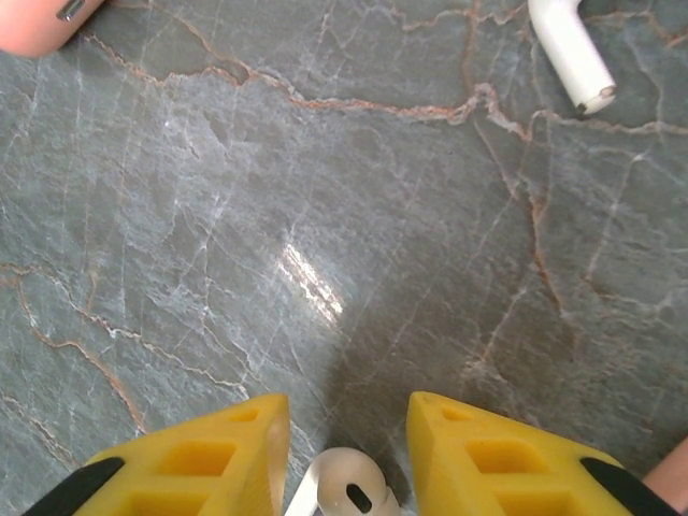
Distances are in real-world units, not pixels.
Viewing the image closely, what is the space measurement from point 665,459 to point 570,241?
0.041 meters

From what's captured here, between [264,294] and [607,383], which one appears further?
[264,294]

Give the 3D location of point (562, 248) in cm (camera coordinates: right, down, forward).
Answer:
(4.0, -0.1, 7.8)

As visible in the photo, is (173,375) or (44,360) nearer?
(173,375)

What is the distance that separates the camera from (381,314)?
0.093m

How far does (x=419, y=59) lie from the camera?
0.274 ft

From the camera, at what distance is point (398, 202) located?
89 millimetres

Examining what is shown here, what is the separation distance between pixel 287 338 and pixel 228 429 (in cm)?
3.3

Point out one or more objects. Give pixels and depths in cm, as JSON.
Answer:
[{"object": "white earbud", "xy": [345, 488], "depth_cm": 9.0}]

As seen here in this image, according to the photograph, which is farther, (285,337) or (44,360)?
(44,360)

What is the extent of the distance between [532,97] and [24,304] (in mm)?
169

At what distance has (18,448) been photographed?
158 millimetres

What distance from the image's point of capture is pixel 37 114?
0.431ft

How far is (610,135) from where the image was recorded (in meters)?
0.073

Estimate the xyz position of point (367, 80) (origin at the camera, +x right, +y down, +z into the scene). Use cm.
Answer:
(0.4, -3.7, 8.8)

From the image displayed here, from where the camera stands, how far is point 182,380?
120mm

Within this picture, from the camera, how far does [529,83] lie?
0.251 feet

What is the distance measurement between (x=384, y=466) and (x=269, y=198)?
0.225 feet
